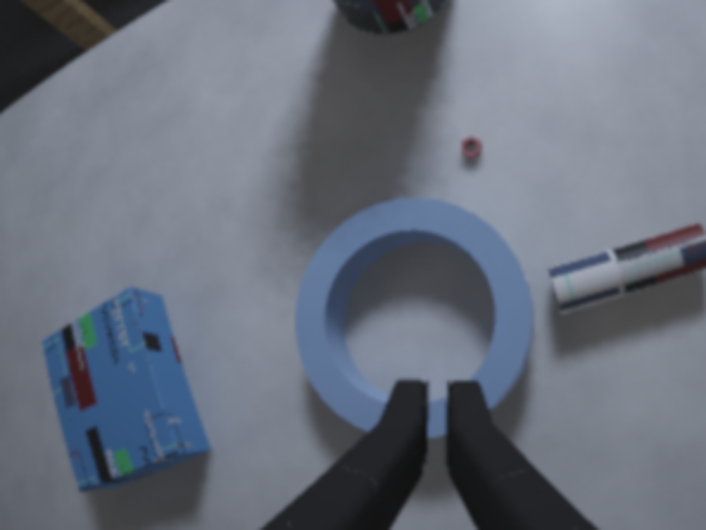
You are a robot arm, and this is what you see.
The distance between the lens and the box at (122, 393) is 28cm.
The battery at (631, 267) appears at a camera distance of 22cm.
The actual distance between the spot at (210, 248) and the spot at (543, 181) is close to 18cm.
Along the optical axis, the spot at (5, 357) lies beyond the spot at (543, 181) by 11cm.
Measured in 3D, the distance from the battery at (631, 267) to the box at (122, 393) is 25cm.
The distance between the lens and the spot at (13, 300) is 37cm.
